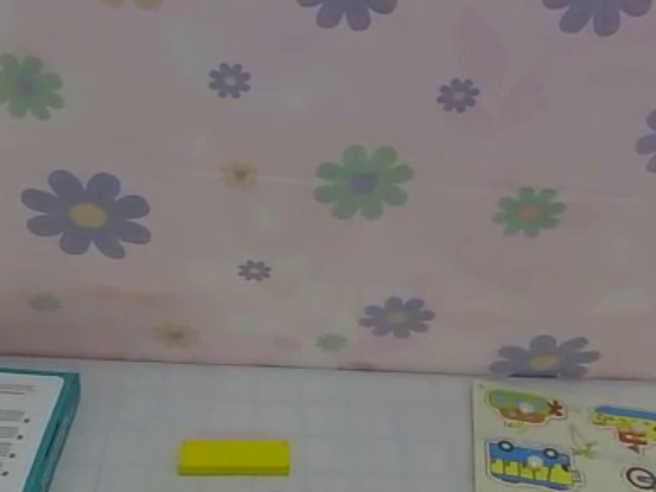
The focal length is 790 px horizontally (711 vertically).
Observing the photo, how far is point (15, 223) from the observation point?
0.61m

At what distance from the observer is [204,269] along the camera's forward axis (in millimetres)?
655

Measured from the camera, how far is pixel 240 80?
1.752ft

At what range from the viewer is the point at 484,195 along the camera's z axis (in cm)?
61.6

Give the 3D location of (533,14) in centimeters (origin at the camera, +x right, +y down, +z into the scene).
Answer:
(12.7, -15.9, 53.0)

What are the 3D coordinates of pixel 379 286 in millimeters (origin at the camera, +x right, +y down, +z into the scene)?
(42, 39, 675)

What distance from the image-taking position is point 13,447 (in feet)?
1.93

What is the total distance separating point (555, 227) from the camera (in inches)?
25.23

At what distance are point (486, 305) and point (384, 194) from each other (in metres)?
0.16

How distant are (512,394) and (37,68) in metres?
0.51

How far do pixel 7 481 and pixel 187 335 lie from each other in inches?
8.49

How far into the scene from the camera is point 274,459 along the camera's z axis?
63.3cm

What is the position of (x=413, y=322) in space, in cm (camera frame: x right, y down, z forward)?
(7.4, 7.6, 70.3)

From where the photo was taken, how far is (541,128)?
58.1cm

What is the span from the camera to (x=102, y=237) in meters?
0.62

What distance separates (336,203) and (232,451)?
0.24 m
